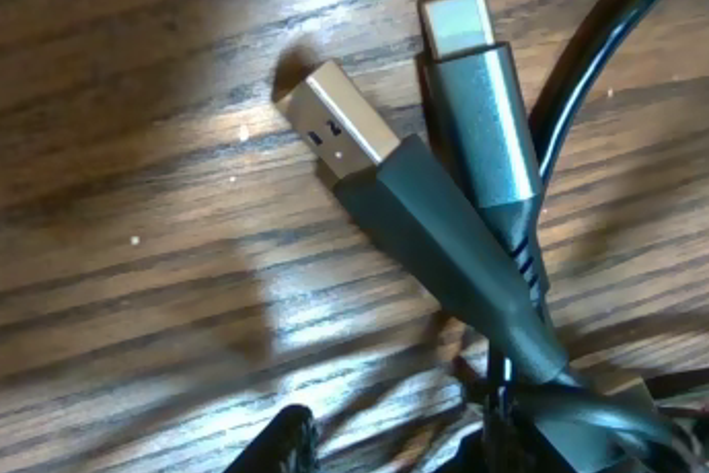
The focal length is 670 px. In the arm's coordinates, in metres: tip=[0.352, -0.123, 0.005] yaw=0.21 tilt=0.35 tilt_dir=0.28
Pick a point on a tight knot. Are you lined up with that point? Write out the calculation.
Tight knot: pixel (502, 350)
Going straight down, the gripper lands at: (371, 374)
Error right in the picture: about 0.015 m
Error up in the picture: about 0.013 m
Picture right, in the arm's axes = (cos(yaw), sin(yaw)) = (cos(0.21), sin(0.21)) = (0.978, 0.208)
Picture up, in the arm's axes = (-sin(yaw), cos(yaw)) = (-0.208, 0.978)
Move = error right * picture right + error up * picture up = 0.015 * (0.978, 0.208) + 0.013 * (-0.208, 0.978) = (0.012, 0.016) m
New position = tip + move = (0.352, -0.123) + (0.012, 0.016) = (0.364, -0.107) m
Length of the move = sqrt(0.012^2 + 0.016^2) = 0.02000 m
Lined up (within 0.02 m)? 0.02000 >= 0.02, so no
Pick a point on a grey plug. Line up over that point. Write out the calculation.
Grey plug: pixel (475, 91)
Going straight down, the gripper lands at: (371, 374)
Error right in the picture: about 0.012 m
Error up in the picture: about 0.048 m
Picture right, in the arm's axes = (cos(yaw), sin(yaw)) = (cos(0.21), sin(0.21)) = (0.978, 0.208)
Picture up, in the arm's axes = (-sin(yaw), cos(yaw)) = (-0.208, 0.978)
Move = error right * picture right + error up * picture up = 0.012 * (0.978, 0.208) + 0.048 * (-0.208, 0.978) = (0.002, 0.049) m
New position = tip + move = (0.352, -0.123) + (0.002, 0.049) = (0.354, -0.074) m
Length of the move = sqrt(0.002^2 + 0.049^2) = 0.049 m
Lined up to begin with (within 0.02 m)? 0.049 >= 0.02, so no
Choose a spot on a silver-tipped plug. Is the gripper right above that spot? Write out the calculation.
Silver-tipped plug: pixel (331, 116)
Going straight down, the gripper lands at: (371, 374)
Error right in the picture: about -0.006 m
Error up in the picture: about 0.047 m
Picture right, in the arm's axes = (cos(yaw), sin(yaw)) = (cos(0.21), sin(0.21)) = (0.978, 0.208)
Picture up, in the arm's axes = (-sin(yaw), cos(yaw)) = (-0.208, 0.978)
Move = error right * picture right + error up * picture up = -0.006 * (0.978, 0.208) + 0.047 * (-0.208, 0.978) = (-0.016, 0.045) m
New position = tip + move = (0.352, -0.123) + (-0.016, 0.045) = (0.336, -0.078) m
Length of the move = sqrt((-0.016)^2 + 0.045^2) = 0.048 m
Lined up (within 0.02 m)? 0.048 >= 0.02, so no
